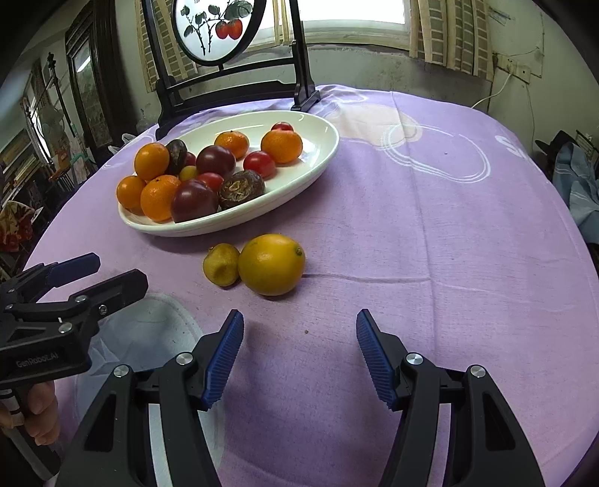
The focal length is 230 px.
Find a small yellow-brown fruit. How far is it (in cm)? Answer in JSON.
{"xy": [221, 264], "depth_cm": 14.0}
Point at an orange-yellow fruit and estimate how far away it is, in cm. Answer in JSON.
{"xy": [272, 264], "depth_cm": 12.4}
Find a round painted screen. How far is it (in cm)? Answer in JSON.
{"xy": [231, 90], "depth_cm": 37.5}
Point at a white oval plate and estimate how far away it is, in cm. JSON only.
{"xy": [318, 149], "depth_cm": 23.3}
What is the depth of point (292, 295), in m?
0.144
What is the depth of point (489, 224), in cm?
15.4
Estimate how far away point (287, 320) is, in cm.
13.4
